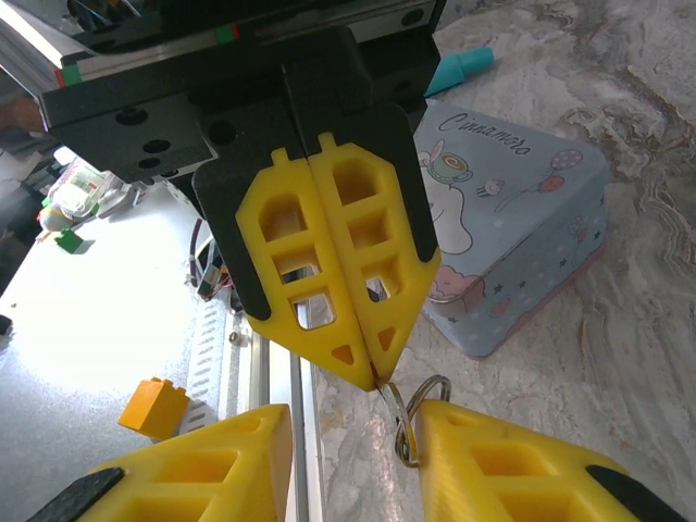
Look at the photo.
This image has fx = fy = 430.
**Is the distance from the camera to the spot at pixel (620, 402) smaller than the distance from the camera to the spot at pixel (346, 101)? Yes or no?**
No

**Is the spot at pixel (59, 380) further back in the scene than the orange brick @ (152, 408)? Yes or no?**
Yes

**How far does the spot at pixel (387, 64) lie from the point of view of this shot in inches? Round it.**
5 inches

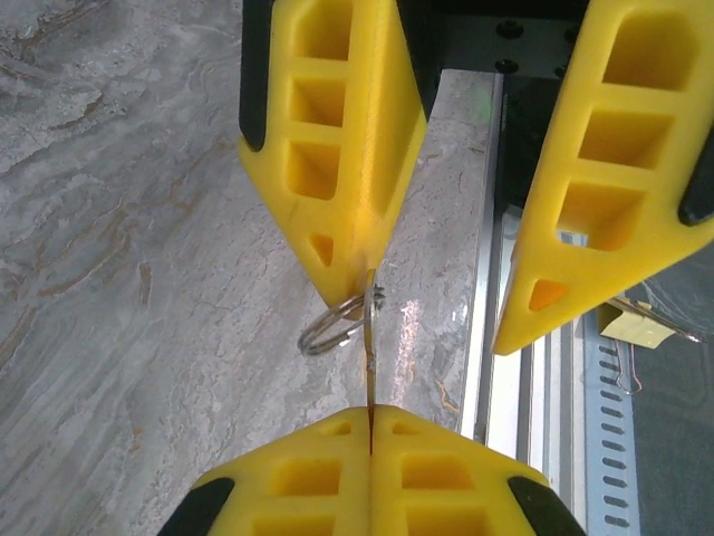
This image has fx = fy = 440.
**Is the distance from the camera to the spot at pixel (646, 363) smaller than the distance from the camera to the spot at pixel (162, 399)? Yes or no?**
No

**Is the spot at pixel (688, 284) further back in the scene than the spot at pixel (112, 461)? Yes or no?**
Yes

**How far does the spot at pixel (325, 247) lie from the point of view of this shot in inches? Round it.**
3 inches

